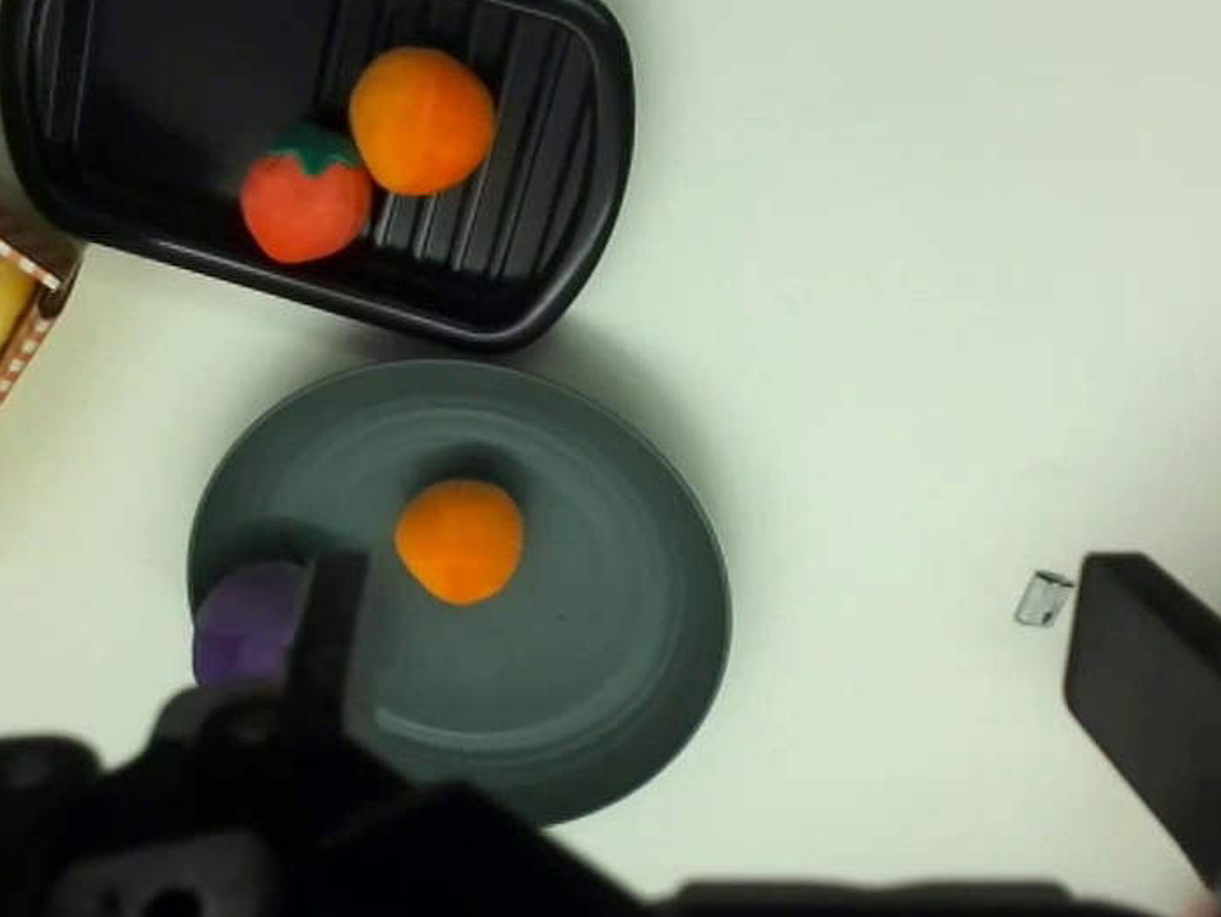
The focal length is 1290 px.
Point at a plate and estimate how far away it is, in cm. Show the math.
Position in the image: (544, 685)
Edge pixels: (271, 412), (691, 735)
Span in pixels = sqrt((691 - 271)^2 + (735 - 412)^2) = 530 px
Actual span: about 24.4 cm
Depth = focal length * actual span / span in pixels = 1290 * 24.4 / 530 = 59.4 cm
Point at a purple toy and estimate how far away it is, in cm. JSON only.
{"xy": [247, 615], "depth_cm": 57.7}
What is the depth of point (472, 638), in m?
0.63
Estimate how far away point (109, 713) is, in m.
0.69
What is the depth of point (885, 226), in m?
0.53
